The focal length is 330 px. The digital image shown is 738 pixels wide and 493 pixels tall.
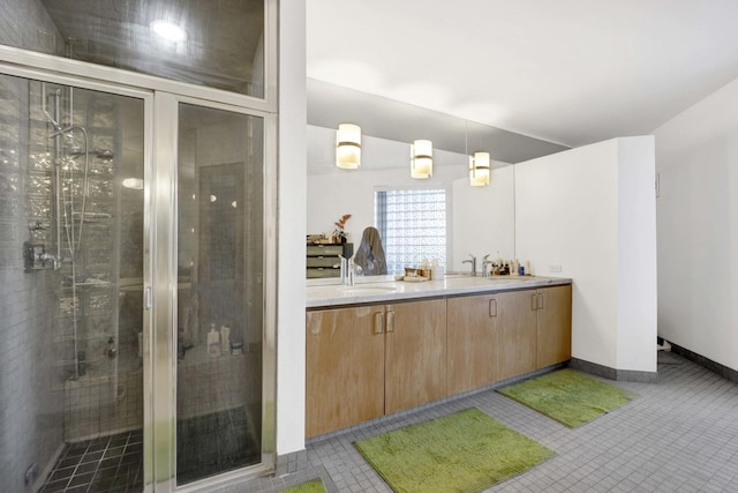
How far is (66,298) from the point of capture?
1.47 m

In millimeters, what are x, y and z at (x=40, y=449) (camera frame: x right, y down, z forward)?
(-1453, 899, 1460)

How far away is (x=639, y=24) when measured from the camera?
2.27m

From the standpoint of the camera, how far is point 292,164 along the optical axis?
1829 millimetres

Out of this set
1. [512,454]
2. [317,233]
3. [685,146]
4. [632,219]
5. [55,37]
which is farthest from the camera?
[685,146]

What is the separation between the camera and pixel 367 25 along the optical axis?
7.18ft

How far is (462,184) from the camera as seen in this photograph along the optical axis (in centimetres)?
360

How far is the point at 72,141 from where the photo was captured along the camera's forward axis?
4.85ft

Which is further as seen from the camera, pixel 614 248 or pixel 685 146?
pixel 685 146

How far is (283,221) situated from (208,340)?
730mm

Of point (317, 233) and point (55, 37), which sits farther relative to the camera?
point (317, 233)

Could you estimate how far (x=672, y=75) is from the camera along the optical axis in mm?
2932

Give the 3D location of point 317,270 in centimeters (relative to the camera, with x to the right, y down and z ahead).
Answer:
(-41, 20, 266)

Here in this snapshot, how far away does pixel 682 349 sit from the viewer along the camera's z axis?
3830 mm

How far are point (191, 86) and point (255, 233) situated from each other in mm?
798

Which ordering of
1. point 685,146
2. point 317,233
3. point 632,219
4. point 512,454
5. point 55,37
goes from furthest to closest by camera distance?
1. point 685,146
2. point 632,219
3. point 317,233
4. point 512,454
5. point 55,37

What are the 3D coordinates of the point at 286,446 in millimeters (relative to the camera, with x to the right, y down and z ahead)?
(-456, 1103, 1823)

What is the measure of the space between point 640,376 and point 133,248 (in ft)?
13.7

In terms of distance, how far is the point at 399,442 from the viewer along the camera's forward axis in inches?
83.7

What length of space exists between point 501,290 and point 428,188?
120 centimetres

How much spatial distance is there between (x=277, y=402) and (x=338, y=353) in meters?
0.45

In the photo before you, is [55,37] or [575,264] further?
[575,264]

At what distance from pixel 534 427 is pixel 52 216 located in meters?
3.03
